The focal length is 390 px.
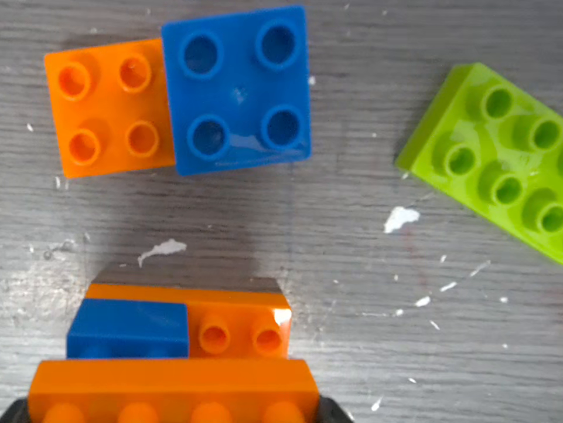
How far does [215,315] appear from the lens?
0.116 m

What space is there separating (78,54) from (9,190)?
0.150ft

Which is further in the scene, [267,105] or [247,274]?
[247,274]

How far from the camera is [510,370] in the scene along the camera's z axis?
0.156m

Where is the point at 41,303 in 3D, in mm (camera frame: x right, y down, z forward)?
(-76, 28, 113)

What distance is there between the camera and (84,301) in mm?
105

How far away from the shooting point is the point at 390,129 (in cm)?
12.5

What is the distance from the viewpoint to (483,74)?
11.8 centimetres

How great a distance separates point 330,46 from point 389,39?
0.017 m

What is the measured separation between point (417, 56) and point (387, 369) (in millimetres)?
93

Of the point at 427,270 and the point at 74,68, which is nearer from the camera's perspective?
the point at 74,68

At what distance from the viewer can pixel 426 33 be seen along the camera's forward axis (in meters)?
0.121

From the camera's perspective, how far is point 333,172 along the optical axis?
0.124 metres

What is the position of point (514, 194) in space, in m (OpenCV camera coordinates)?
(0.060, -0.005, 0.124)

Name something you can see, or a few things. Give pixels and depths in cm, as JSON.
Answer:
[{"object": "green eight-stud brick", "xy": [526, 168], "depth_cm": 12.6}]

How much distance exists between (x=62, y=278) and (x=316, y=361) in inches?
3.41

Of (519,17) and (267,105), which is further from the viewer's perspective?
(519,17)

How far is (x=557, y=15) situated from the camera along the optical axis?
0.128 metres
